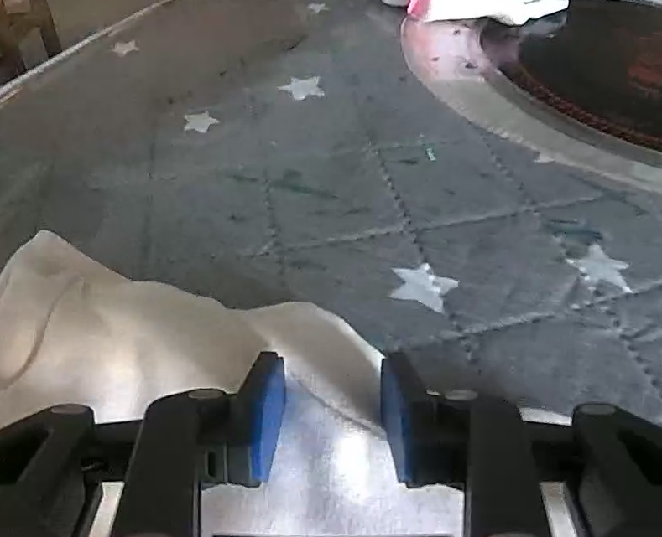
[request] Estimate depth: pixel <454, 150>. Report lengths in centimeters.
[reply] I'd estimate 27.7 centimeters.
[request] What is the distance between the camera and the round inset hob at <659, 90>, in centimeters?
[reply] Somewhere near 31.9 centimeters.
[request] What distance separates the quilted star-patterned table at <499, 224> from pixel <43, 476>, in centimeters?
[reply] Roughly 20.5 centimeters.
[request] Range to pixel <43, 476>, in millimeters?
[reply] Roughly 68 millimeters.
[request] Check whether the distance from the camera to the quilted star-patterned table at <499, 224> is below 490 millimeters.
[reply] yes
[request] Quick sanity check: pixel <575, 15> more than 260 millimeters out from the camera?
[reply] yes
